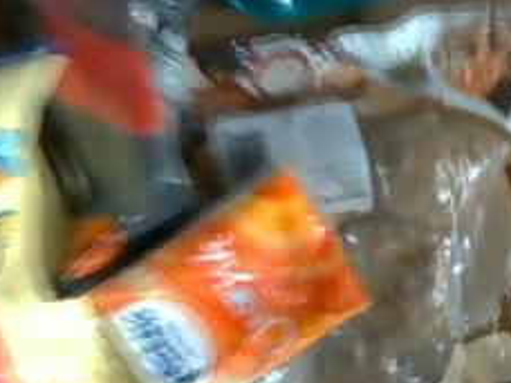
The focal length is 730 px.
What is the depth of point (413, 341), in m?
0.255
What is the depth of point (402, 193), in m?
0.249
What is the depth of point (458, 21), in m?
0.254
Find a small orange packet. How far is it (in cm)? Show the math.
Location: (227, 301)
Opposite edges: (136, 362), (332, 228)
Apparent size = sqrt((332 - 136)**2 + (362 - 228)**2) = 237 px
True size ~ 7.4 cm
Distance from the camera = focal length * true size / apparent size = 730 * 7.4 / 237 = 22.8 cm
